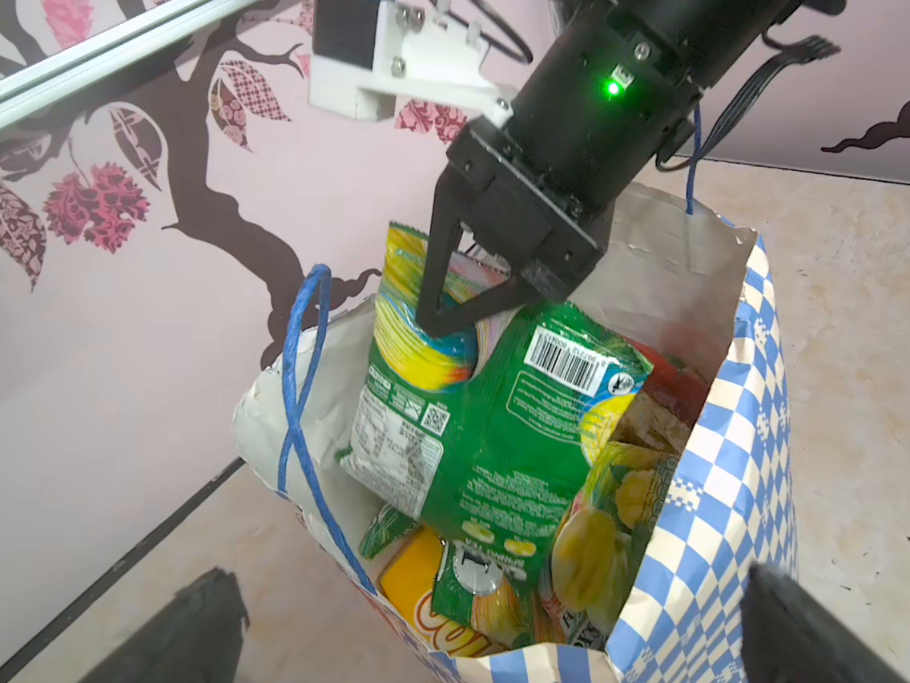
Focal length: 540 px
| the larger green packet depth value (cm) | 27.3 |
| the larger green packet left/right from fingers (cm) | left 0.2 |
